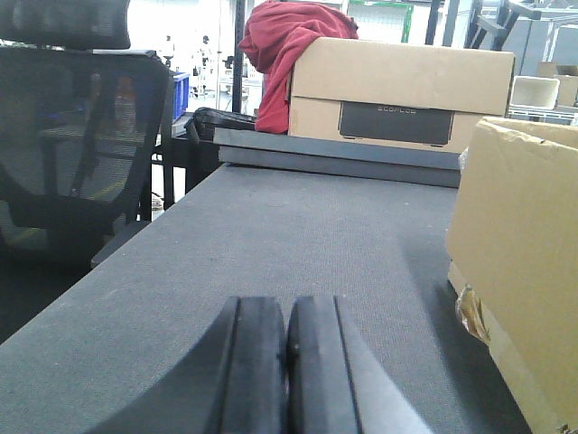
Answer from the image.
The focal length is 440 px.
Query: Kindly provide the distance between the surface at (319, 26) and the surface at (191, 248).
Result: roughly 64.1 cm
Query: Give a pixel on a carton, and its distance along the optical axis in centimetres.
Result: (519, 262), 34.1 cm
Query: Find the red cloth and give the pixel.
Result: (289, 46)
